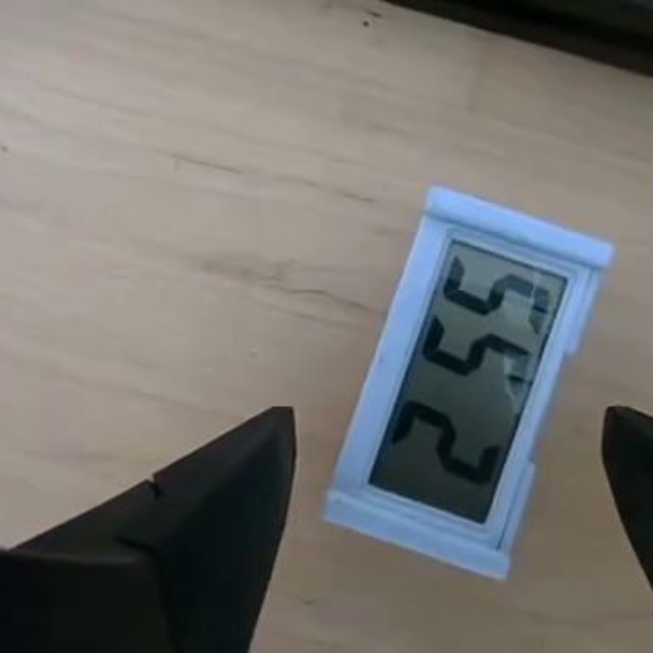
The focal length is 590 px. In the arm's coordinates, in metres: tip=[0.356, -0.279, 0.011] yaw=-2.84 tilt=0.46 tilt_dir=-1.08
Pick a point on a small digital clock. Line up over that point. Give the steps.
Small digital clock: pixel (474, 378)
Where the gripper would land: (446, 427)
Error right in the image ≈ 0.004 m
Error up in the image ≈ 0.009 m
Image right, in the arm's axes = (cos(yaw), sin(yaw)) = (cos(-2.84), sin(-2.84)) = (-0.955, -0.297)
Image up, in the arm's axes = (-sin(yaw), cos(yaw)) = (0.297, -0.955)
Move = error right * image right + error up * image up = 0.004 * (-0.955, -0.297) + 0.009 * (0.297, -0.955) = (-0.001, -0.010) m
New position = tip + move = (0.356, -0.279) + (-0.001, -0.010) = (0.355, -0.289) m
Length of the move = sqrt((-0.001)^2 + (-0.010)^2) = 0.010 m
Lined up before moving (within 0.02 m)? 0.010 < 0.02, so yes
